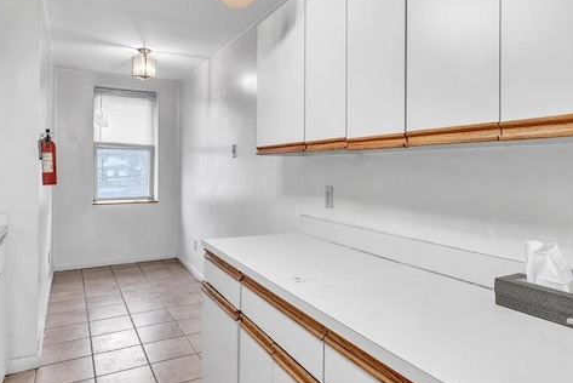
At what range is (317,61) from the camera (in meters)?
1.80

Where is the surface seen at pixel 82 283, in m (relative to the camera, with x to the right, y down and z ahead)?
(-2.25, 1.01, 4.44)

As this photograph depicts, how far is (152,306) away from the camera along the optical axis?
3747 mm

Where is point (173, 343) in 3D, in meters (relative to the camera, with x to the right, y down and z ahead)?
(-0.84, 1.14, 3.00)

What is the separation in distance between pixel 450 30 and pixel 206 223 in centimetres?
355

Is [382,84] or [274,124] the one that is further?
[274,124]

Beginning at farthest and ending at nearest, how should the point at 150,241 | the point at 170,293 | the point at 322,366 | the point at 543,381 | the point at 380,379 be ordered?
the point at 150,241
the point at 170,293
the point at 322,366
the point at 380,379
the point at 543,381

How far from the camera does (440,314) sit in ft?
3.64

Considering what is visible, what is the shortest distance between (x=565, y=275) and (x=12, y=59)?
3095 millimetres

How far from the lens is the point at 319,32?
1.79 m

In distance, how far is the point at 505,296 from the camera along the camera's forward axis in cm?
116

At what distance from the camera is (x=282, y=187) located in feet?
9.15

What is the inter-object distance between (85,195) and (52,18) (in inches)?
95.0

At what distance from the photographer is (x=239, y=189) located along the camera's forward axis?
3.52m

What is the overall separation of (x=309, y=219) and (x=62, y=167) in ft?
12.4

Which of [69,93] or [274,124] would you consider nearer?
[274,124]

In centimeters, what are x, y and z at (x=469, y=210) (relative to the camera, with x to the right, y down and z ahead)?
(68, 7, 145)

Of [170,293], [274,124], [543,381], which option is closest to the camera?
[543,381]

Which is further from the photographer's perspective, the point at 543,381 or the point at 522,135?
the point at 522,135

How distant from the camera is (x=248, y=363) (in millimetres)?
1609

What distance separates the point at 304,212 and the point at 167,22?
6.42 ft

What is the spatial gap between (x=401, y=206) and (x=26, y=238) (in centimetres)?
239

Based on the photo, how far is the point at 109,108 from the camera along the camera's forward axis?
5.09m
